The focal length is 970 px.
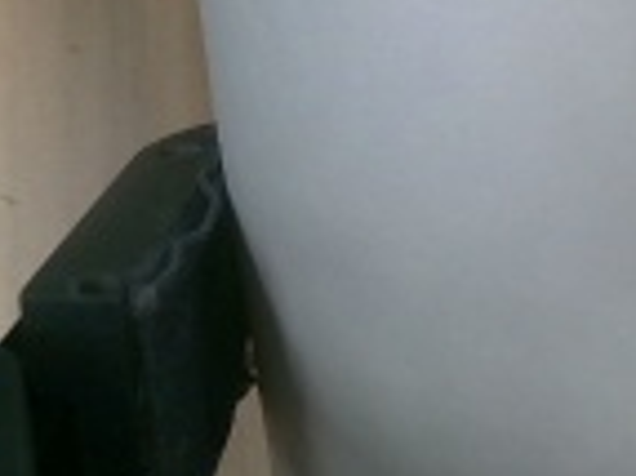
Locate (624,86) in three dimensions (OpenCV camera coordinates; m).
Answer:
(0.019, -0.010, 0.059)

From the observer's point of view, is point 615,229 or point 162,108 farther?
point 162,108

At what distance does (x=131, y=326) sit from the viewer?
0.07m

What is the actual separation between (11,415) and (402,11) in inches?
1.41

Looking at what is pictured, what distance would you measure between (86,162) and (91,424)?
0.13 meters

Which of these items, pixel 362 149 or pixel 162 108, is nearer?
pixel 362 149

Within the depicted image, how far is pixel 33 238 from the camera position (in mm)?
192

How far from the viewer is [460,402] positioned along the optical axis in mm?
72

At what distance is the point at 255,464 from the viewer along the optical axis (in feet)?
0.55

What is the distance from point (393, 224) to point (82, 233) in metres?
0.03

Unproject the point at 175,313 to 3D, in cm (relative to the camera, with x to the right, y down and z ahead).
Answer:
(-1.0, 0.5, 7.5)

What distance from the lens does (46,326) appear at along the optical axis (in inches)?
2.80

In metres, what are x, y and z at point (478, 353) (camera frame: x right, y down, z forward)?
(0.012, 0.008, 0.070)

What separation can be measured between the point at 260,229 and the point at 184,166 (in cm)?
1.3

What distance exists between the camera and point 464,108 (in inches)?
2.42

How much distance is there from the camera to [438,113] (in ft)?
0.20

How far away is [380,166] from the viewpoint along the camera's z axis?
66 millimetres

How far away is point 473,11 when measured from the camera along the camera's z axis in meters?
0.06

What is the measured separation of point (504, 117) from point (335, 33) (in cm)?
1.3
